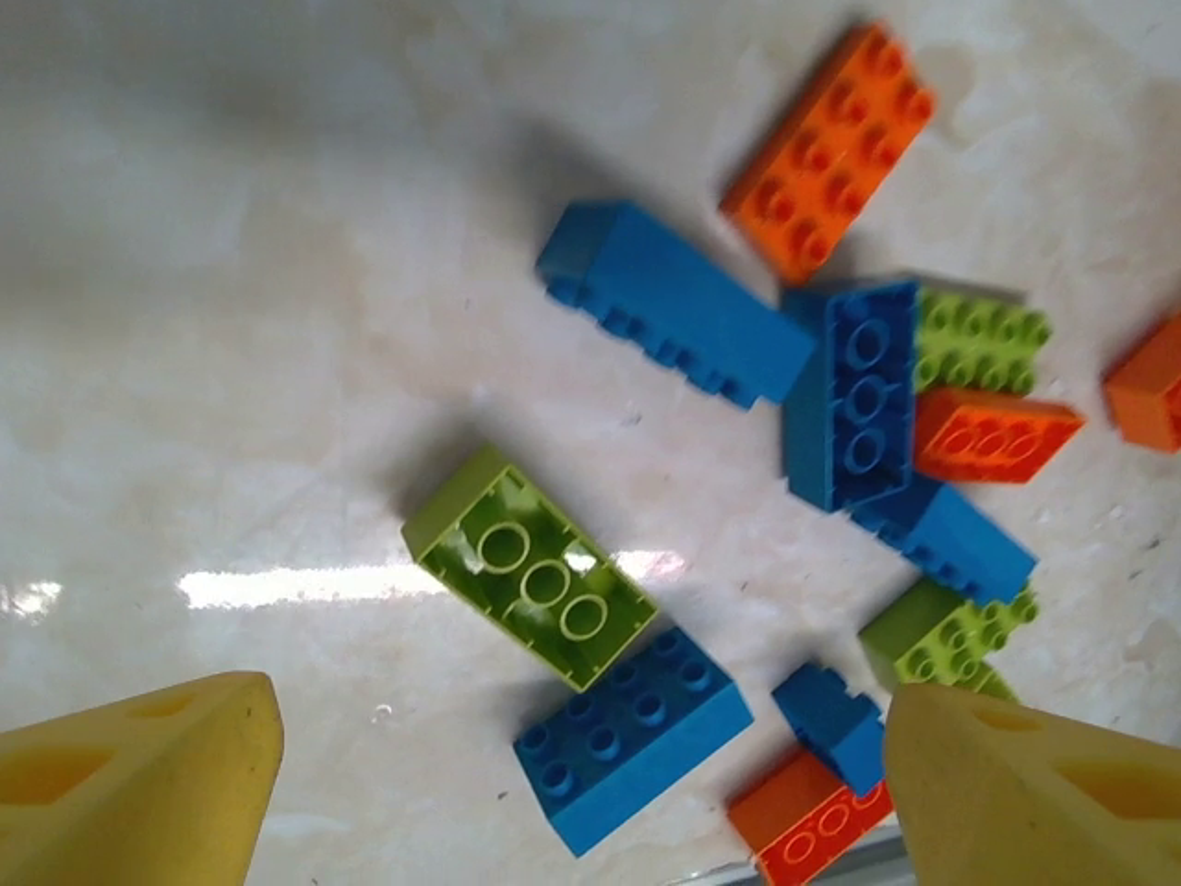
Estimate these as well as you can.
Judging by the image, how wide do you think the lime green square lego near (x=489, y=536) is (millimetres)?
I'd estimate 31 millimetres.

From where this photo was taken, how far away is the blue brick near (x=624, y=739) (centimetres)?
I'd say 20.3 centimetres.

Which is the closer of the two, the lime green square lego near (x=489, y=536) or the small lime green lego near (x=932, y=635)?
Going with the lime green square lego.

